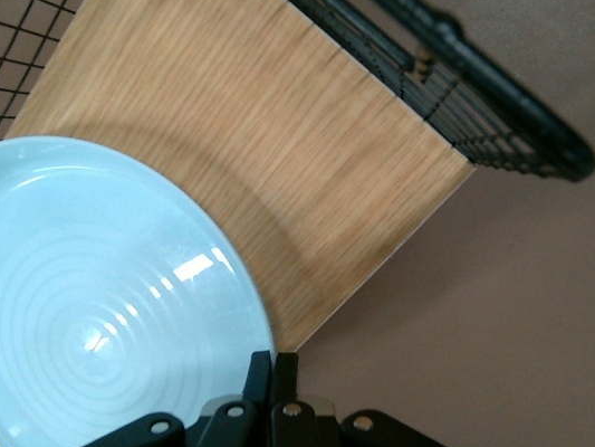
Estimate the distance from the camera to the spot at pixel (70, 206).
approximately 17.9 centimetres
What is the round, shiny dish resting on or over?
The light blue plate is over the wooden board.
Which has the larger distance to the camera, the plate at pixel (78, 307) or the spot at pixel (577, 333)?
the spot at pixel (577, 333)
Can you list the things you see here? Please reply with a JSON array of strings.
["light blue plate", "wooden board", "black wire rack", "black gripper", "brown surface"]
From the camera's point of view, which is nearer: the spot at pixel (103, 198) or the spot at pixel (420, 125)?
the spot at pixel (420, 125)
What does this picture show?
A robot gripper's view of a shiny light blue plate over a wood-grain board, with black wire mesh at the top of the picture.
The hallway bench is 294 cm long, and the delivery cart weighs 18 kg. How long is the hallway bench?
The hallway bench is 294 cm long.
